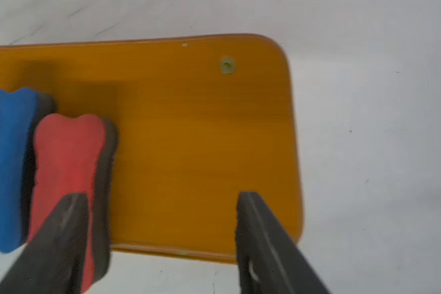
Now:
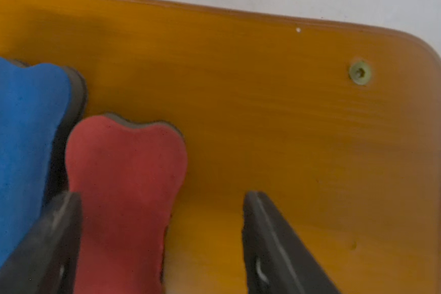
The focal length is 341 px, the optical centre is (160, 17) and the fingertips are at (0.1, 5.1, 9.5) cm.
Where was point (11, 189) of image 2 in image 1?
[5, 164]
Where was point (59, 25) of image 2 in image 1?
[39, 67]
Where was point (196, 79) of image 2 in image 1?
[122, 88]
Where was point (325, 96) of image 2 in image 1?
[205, 85]
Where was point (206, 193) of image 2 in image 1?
[133, 163]
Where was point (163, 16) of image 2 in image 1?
[101, 51]
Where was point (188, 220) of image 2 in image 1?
[123, 184]
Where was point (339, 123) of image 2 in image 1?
[215, 103]
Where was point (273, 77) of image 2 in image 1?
[170, 78]
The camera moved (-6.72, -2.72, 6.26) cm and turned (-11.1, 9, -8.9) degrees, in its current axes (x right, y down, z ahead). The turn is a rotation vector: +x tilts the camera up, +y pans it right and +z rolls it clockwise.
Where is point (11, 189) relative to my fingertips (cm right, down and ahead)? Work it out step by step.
In image 1: (5, 164)
Lens distortion: small
With the camera's turn undone = (5, 164) rotated by (11.1, -9, 8.9) degrees = (-71, 71)
Shift in y = 71 − 189 = -118 px
Pixels from centre = 71 − 17 = 54 px
Depth = (focal length × move down − pixels from centre × move ahead) / shift = (341 × (-2.72) − 54 × 6.26) / (-118) = (-927.52 − 338.04) / (-118) = -1265.56 / (-118) = 10.7 cm
Right of the camera ≈ -4.7 cm
Down from the camera ≈ 5.1 cm
Offset = (right, down, depth) − fingertips = (-4.7, 5.1, 10.7) − (0.1, 5.1, 9.5) = (-4.8, 0.0, 1.2) cm
Between the fingers? maybe
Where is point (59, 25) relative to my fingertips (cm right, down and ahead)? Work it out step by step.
In image 1: (39, 67)
Lens distortion: small
With the camera's turn undone = (39, 67) rotated by (11.1, -9, 8.9) degrees = (-26, -23)
Shift in x = -26 − 59 = -85 px
Pixels from centre = -26 − 160 = -186 px
Depth = (focal length × move right − pixels from centre × move ahead) / shift = (341 × (-6.72) − (-186) × 6.26) / (-85) = (-2291.52 − (-1164.36)) / (-85) = -1127.16 / (-85) = 13.3 cm
Right of the camera = (x − centre x) × depth / focal length = (59 − 160) × 13.3 / 341 = -3.9 cm
Down from the camera = (y − centre y) × depth / focal length = (25 − 17) × 13.3 / 341 = 0.3 cm
Offset = (right, down, depth) − fingertips = (-3.9, 0.3, 13.3) − (0.1, 5.1, 9.5) = (-4.0, -4.8, 3.8) cm
Between the fingers? no
